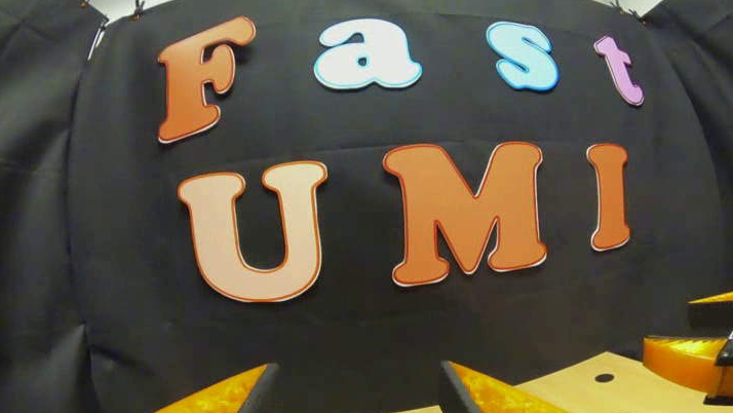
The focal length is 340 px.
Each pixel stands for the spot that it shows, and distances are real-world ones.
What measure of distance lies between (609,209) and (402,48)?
0.660 meters

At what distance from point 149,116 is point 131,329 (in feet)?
1.765

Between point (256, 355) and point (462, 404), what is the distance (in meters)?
0.607

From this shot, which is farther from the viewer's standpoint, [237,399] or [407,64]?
[407,64]

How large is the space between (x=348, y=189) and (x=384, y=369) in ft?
1.356

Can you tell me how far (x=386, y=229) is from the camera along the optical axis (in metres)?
0.607

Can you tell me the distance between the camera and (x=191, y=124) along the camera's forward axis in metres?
0.586

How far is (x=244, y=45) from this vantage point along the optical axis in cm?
61.5

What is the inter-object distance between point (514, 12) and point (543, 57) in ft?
0.584

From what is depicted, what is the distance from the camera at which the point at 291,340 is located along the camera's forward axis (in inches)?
22.67

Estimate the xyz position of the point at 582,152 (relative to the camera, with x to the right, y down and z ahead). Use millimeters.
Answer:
(528, -158, 670)

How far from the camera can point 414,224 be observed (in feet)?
1.987

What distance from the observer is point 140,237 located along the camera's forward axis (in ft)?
1.828

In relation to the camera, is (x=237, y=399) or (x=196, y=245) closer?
(x=237, y=399)

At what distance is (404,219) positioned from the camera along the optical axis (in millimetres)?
608

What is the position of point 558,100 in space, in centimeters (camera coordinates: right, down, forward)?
(47.8, -30.7, 67.8)

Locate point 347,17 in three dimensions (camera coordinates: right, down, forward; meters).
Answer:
(-0.040, -0.498, 0.646)

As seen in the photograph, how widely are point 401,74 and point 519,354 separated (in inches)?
29.36

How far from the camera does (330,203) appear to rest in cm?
60.0

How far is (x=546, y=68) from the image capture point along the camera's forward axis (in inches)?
26.93
